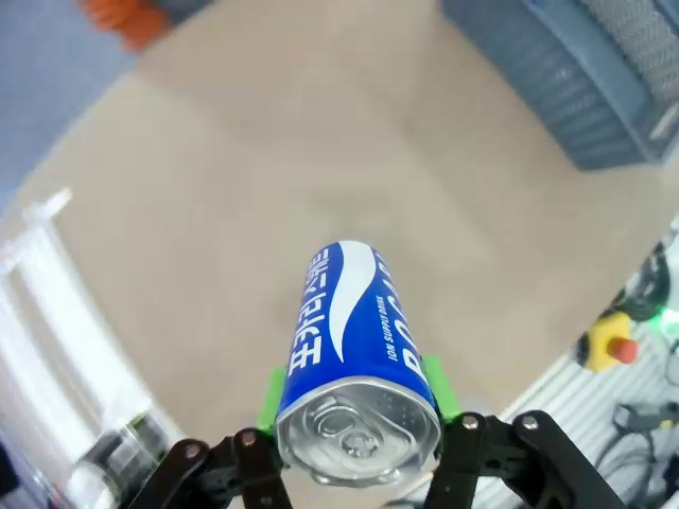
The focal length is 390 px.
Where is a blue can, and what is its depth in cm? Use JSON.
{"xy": [357, 423], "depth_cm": 10.7}
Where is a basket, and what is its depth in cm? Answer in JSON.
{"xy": [613, 100], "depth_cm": 25.0}
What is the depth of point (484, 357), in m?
0.386
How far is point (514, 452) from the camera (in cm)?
9.2
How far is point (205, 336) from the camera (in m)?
0.380
